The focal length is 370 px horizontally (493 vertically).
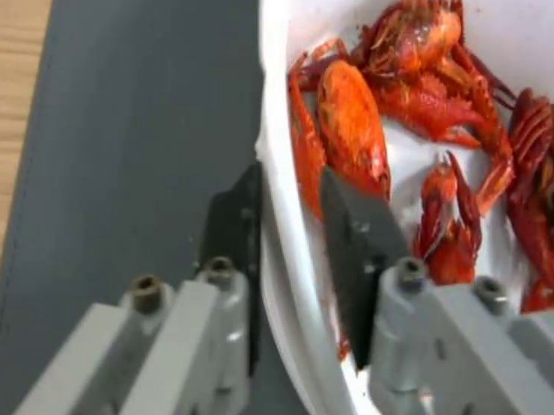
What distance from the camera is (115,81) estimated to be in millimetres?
173

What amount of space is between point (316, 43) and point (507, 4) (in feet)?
0.35

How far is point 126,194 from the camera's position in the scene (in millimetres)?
162

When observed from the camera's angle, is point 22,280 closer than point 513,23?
Yes

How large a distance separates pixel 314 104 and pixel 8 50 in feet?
0.47

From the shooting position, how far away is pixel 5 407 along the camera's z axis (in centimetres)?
12.8

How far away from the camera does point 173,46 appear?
0.19 metres

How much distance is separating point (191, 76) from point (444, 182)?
0.13 metres

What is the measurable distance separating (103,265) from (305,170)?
0.09 metres

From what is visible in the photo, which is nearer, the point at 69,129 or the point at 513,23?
the point at 69,129

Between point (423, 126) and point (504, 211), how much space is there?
65 mm

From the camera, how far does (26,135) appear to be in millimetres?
153

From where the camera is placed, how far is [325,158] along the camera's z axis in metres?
0.17

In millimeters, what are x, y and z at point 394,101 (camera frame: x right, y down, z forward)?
(59, -40, 186)

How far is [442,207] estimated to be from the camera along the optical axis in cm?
17.2

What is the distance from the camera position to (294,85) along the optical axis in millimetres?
174

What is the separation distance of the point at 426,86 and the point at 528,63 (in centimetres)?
6.4

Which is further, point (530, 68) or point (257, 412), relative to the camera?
point (530, 68)

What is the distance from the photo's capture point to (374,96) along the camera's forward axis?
0.615 ft

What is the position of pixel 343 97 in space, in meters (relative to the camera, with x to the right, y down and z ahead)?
(0.029, -0.037, 0.164)

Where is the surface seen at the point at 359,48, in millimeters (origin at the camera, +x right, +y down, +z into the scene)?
(43, -62, 189)
